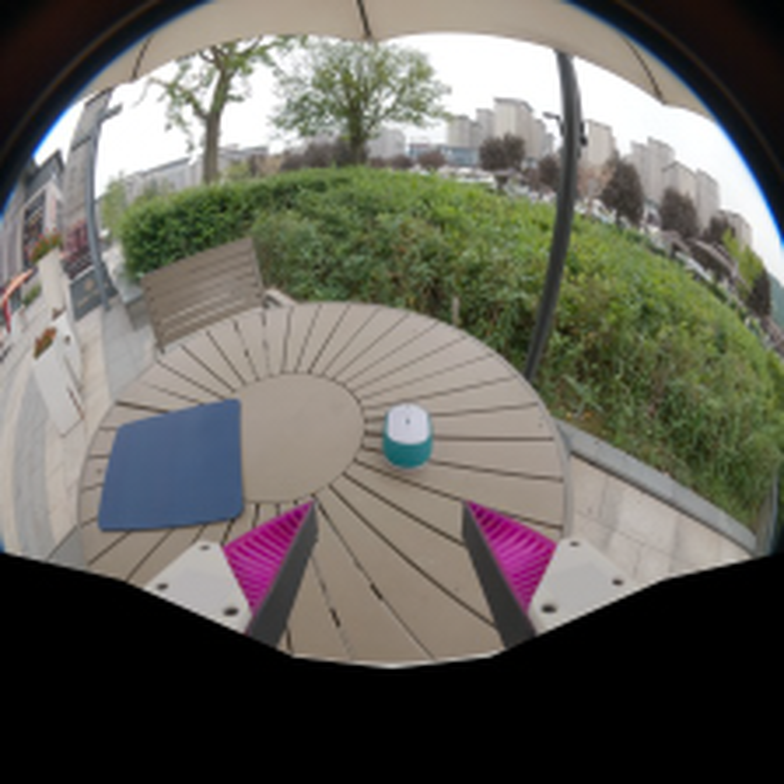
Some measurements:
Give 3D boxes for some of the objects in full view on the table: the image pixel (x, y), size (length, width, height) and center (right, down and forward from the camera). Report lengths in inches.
- teal and white cup: [407, 439], [3.3, 2.3, 1.4], [0.8, 2.1, 14.6] in

